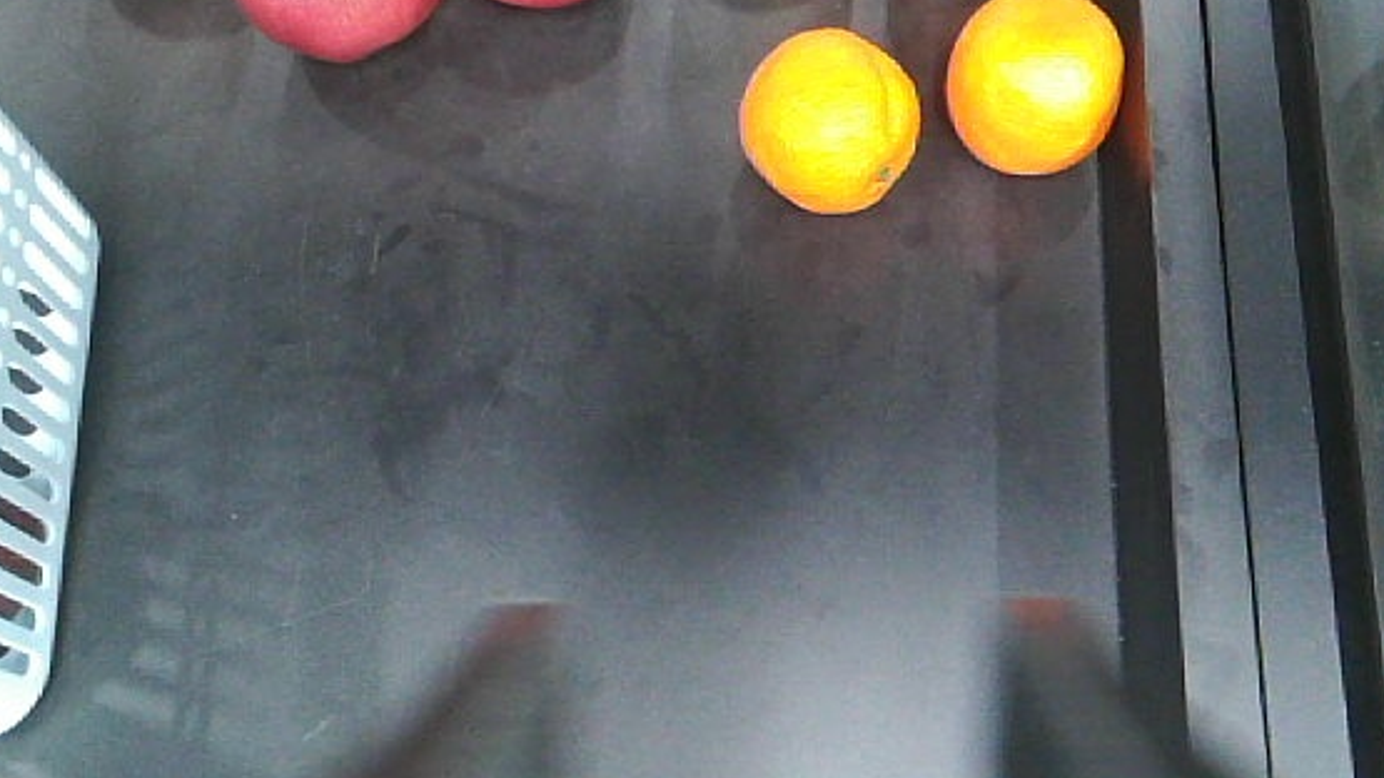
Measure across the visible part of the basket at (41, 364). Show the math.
Physical span ~ 20.0 cm
Endpoints: (41, 160), (41, 694)
Span in pixels = 694 - 160 = 534 px
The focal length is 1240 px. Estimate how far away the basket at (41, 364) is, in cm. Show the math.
Depth = focal length * physical span / span in pixels = 1240 * 20.0 / 534 = 46.4 cm
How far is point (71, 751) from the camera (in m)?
0.461
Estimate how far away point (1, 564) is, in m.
0.446
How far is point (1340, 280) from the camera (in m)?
0.481
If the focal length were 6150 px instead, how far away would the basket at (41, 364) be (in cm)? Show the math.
Depth = focal length * physical span / span in pixels = 6150 * 20.0 / 534 = 230.3 cm
